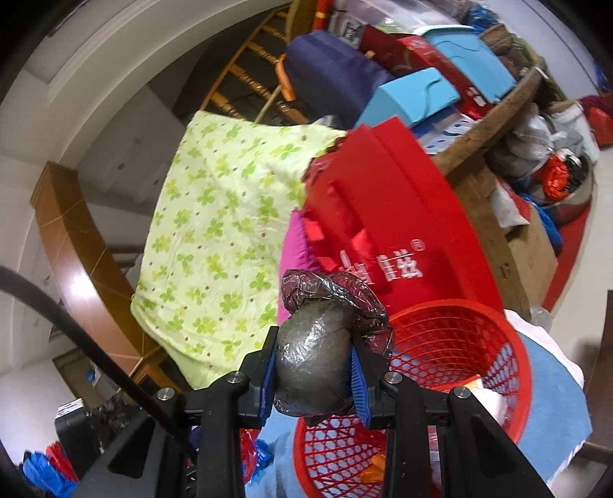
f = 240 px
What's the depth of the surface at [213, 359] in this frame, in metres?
1.010 metres
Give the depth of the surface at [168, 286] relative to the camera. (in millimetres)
1168 millimetres
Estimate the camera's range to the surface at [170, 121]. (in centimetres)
213.2 centimetres
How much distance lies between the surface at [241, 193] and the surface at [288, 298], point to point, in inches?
32.2 inches
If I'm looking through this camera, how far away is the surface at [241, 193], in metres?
0.854 metres
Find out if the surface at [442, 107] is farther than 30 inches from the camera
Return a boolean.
false
